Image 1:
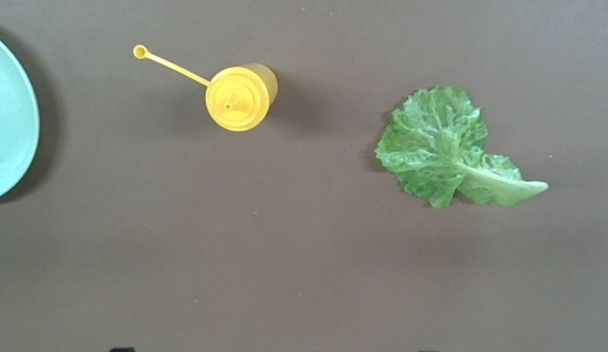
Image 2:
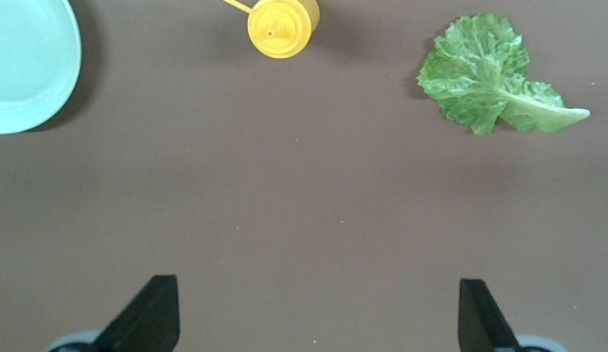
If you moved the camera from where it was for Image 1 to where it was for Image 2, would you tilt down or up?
Down.

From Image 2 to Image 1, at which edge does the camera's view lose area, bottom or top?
Bottom.

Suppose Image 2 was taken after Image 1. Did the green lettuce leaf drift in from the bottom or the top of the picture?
The bottom.

